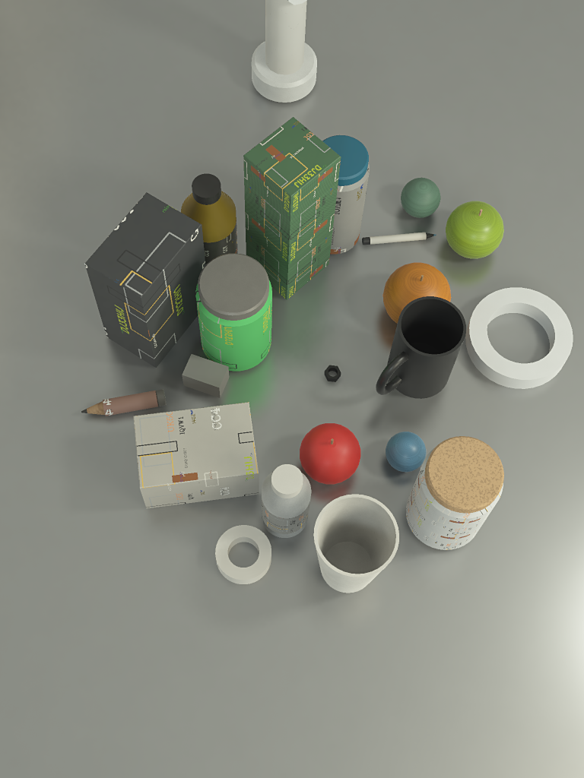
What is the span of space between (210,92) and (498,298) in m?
0.454

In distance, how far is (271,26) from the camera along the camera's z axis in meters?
1.225

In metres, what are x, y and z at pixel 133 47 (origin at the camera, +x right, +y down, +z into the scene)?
(-0.204, -0.439, 1.348)

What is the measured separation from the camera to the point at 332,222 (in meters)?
1.140

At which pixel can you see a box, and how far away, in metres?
[196, 455], 1.051 metres

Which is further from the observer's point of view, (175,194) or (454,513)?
(175,194)

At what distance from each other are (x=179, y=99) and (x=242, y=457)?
51.6cm

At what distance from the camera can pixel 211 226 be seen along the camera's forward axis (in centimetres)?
110.4

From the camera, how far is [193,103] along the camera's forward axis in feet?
4.312

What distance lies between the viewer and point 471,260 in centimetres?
123.2

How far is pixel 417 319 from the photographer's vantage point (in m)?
1.129

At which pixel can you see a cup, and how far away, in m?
[354, 541], 1.082 m

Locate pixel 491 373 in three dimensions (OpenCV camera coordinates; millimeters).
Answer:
(220, -17, 1156)

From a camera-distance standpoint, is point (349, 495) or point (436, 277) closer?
point (349, 495)

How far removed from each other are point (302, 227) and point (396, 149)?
0.270 meters

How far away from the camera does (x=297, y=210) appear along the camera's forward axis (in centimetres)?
104.8

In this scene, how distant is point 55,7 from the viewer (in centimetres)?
137.2

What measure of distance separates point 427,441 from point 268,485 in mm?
214

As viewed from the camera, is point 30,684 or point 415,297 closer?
point 30,684
